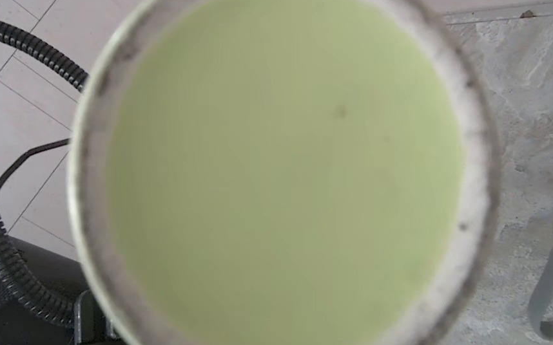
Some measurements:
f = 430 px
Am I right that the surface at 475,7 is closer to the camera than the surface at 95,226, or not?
Nope.
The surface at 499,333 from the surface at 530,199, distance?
0.121 metres.
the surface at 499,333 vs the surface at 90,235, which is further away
The surface at 499,333.
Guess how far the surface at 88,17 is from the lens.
0.660 metres.
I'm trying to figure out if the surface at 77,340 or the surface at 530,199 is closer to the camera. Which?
The surface at 77,340.
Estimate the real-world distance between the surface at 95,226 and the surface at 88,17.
0.685 metres.
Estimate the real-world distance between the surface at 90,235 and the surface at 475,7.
0.665 metres.
